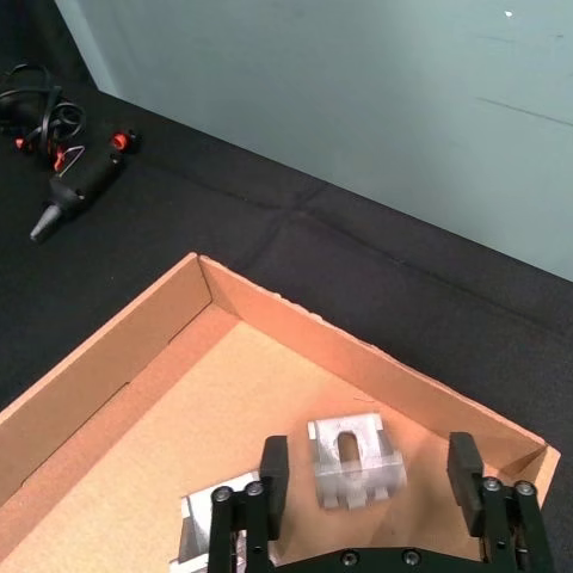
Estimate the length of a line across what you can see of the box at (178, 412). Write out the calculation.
True span ≈ 21.1 cm
Endpoints: (0, 414), (488, 410)
Span in the image = √((488 - 0)² + (414 - 410)²) = 488 px
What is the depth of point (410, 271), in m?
0.304
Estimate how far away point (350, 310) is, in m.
0.286
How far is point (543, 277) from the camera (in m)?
0.300
